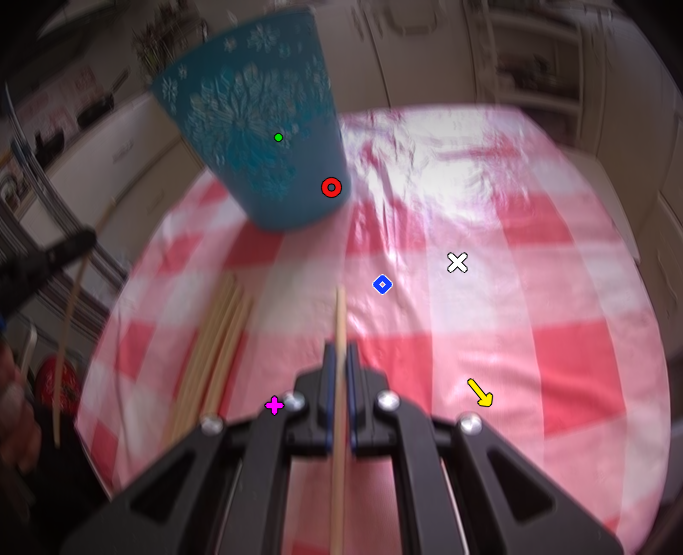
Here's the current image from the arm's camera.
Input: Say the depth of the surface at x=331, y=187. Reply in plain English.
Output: In this image, the depth of the surface at x=331, y=187 is roughly 19.9 cm.
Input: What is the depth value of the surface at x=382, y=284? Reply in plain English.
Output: The camera sees the surface at x=382, y=284 at a depth of 15.8 cm.
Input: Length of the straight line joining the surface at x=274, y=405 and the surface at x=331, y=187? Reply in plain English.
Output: Measured point to point, the surface at x=274, y=405 and the surface at x=331, y=187 are 17.1 cm apart.
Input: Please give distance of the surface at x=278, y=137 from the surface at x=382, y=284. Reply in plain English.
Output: The distance of the surface at x=278, y=137 from the surface at x=382, y=284 is about 11.5 cm.
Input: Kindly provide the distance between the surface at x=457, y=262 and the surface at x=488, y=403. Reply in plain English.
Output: The distance of the surface at x=457, y=262 from the surface at x=488, y=403 is about 8.6 cm.
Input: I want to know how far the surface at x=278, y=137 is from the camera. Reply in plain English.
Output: The surface at x=278, y=137 is at a depth of 14.7 cm.
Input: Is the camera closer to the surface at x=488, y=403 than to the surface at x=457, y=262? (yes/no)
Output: Yes.
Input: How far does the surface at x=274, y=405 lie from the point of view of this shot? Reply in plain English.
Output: From where the picture was taken, the surface at x=274, y=405 is about 7.4 cm away.
